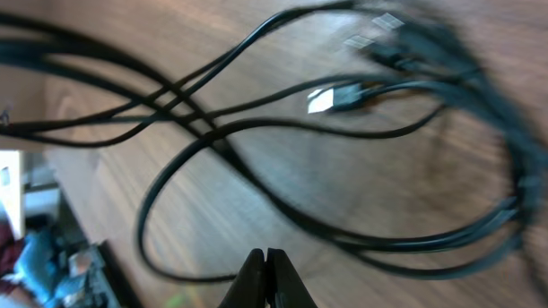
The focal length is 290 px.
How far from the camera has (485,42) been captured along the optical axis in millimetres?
123

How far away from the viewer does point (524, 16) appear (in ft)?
0.377

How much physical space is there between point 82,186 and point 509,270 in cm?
58.7

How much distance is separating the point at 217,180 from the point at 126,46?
218 millimetres

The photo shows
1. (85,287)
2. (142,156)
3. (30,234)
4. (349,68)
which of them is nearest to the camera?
(349,68)

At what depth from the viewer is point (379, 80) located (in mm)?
153

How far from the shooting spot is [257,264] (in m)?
0.078

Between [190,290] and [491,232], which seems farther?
[190,290]

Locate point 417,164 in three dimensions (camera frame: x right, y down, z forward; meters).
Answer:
(0.071, 0.005, 0.145)

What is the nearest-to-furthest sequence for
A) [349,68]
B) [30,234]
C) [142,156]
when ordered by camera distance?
[349,68]
[142,156]
[30,234]

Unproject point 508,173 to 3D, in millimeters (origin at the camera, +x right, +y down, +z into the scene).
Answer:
(98, 8, 122)

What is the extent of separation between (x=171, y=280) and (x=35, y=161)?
2076mm

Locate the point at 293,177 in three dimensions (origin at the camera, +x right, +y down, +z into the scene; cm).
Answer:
(1.3, 1.6, 19.6)

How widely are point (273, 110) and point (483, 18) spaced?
4.81 inches

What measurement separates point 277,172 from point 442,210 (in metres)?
0.103

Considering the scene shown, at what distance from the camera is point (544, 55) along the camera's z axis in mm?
112

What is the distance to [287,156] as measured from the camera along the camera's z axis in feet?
0.649

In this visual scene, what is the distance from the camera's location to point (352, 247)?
171 millimetres

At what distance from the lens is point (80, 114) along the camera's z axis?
0.477 m

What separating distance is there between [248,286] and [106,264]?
1.439ft

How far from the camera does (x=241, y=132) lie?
22.6cm

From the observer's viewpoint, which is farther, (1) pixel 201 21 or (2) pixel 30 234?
(2) pixel 30 234

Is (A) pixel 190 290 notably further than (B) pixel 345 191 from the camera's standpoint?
Yes
